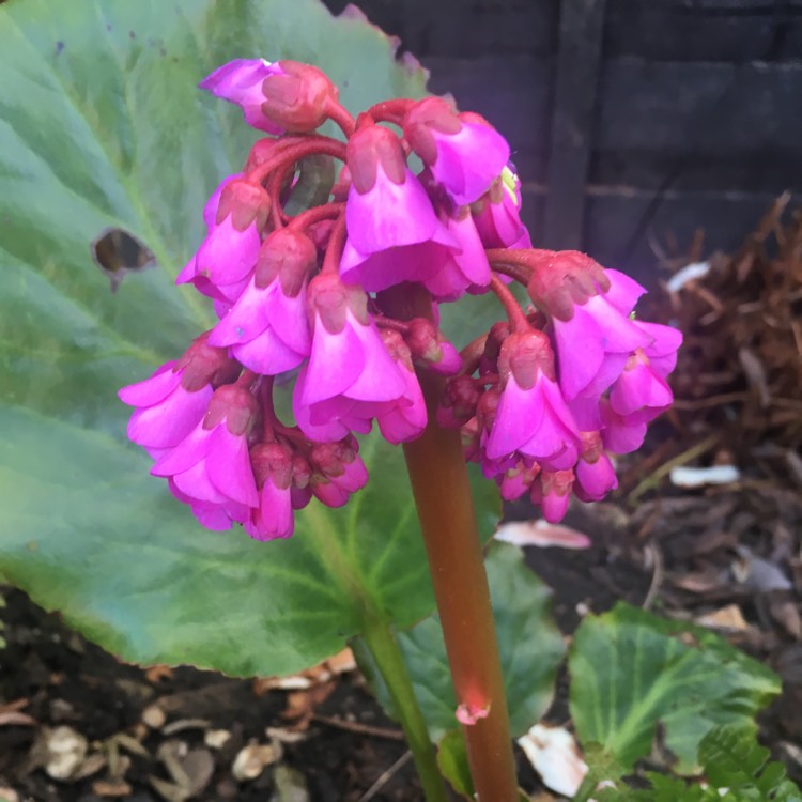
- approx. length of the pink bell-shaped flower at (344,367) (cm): 2.3
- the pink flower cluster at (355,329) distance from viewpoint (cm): 19.8
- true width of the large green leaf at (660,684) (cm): 5.6
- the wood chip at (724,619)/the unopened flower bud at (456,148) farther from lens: wood chip
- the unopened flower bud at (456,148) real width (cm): 1.1
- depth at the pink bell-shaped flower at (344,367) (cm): 19.6
